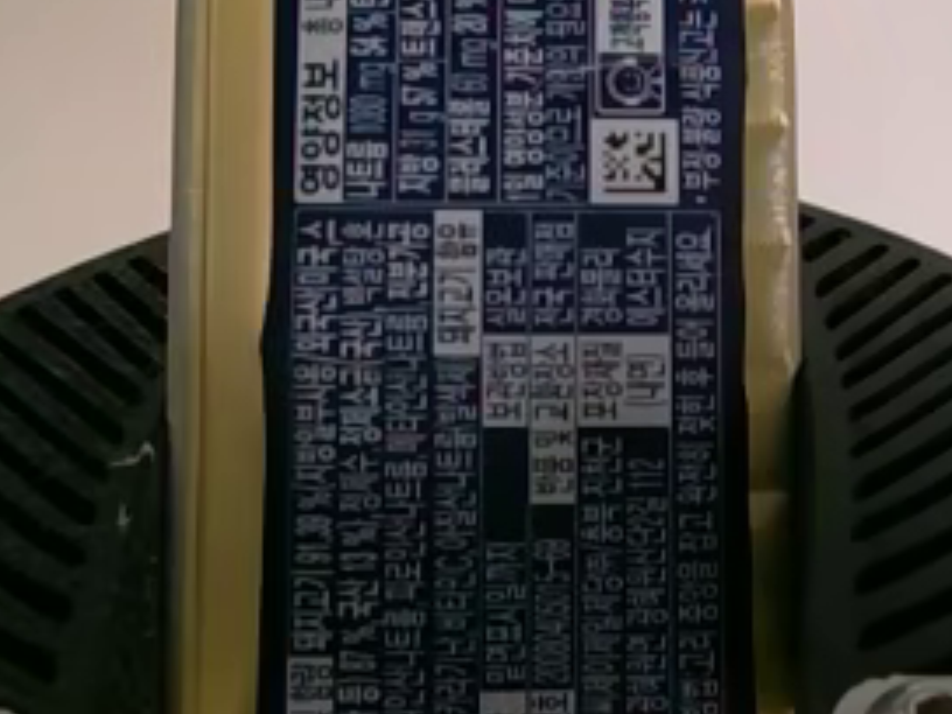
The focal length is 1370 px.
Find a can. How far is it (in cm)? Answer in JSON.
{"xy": [484, 295], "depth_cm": 10.3}
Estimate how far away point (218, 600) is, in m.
0.099
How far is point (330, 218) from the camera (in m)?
0.102
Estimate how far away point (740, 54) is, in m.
0.107
